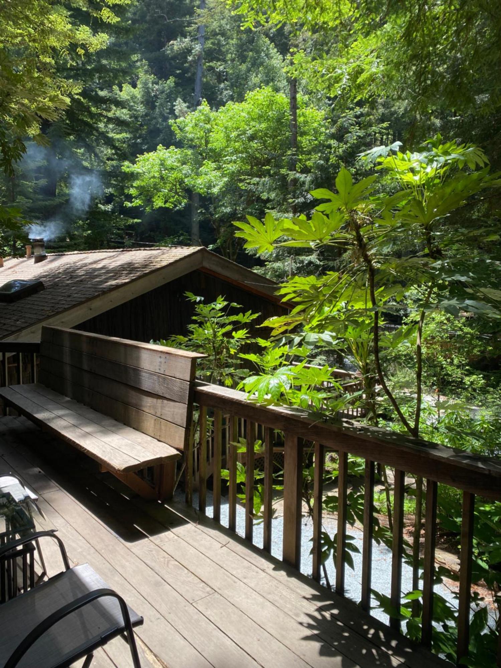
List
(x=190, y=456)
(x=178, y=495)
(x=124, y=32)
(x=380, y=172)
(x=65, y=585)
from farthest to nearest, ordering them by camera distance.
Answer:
(x=124, y=32) > (x=380, y=172) > (x=178, y=495) > (x=190, y=456) > (x=65, y=585)

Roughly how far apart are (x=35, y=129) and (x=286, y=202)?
13.7m

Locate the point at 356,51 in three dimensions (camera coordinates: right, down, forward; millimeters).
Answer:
(1399, -3715, 6695)

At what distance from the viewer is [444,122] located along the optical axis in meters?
8.89

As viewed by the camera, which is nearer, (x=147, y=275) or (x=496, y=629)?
(x=496, y=629)

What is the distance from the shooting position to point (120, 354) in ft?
11.6

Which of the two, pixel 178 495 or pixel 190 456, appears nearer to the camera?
pixel 190 456

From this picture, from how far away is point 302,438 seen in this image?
2324 mm

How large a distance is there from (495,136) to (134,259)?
19.5ft

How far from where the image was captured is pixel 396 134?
2034 centimetres

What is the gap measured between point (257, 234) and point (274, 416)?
0.88 metres

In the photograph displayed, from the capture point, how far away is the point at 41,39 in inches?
239

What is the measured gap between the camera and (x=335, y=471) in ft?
9.45

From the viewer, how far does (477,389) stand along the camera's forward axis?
9.74 metres

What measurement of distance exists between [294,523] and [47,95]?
420 centimetres

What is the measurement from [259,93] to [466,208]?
693 inches

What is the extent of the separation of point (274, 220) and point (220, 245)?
24.3 m

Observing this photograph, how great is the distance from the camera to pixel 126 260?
912 cm

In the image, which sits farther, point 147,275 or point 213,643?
point 147,275

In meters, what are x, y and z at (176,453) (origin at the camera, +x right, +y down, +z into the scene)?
(-0.41, 0.67, 2.84)

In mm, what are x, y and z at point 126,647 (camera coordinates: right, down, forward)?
(-465, 1171, 1904)

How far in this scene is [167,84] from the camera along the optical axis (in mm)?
30031

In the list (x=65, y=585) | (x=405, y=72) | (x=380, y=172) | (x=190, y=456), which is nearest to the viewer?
(x=65, y=585)
